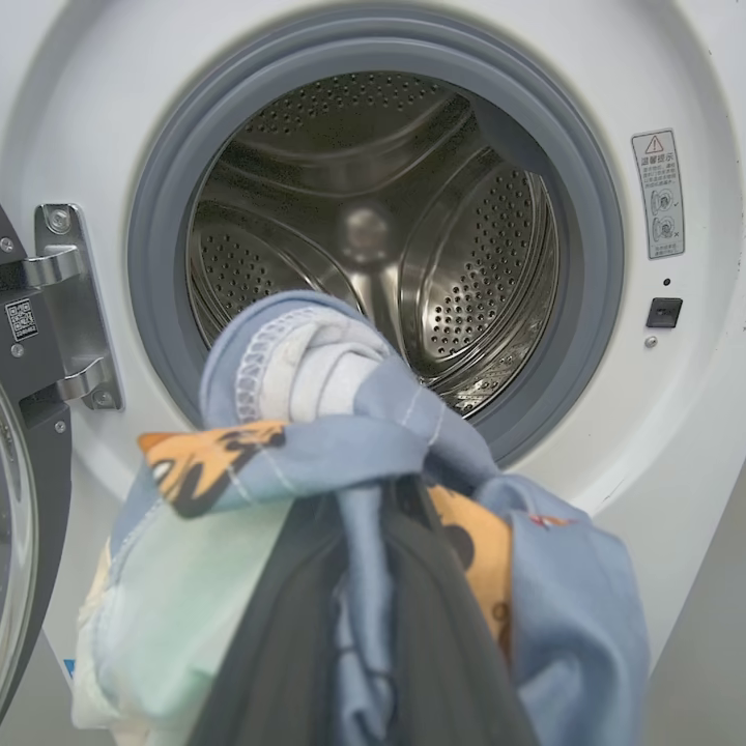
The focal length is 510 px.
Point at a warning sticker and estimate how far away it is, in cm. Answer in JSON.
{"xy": [655, 146], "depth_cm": 31.4}
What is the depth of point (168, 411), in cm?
36.9
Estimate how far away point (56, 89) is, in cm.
27.5
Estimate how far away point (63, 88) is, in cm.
27.6
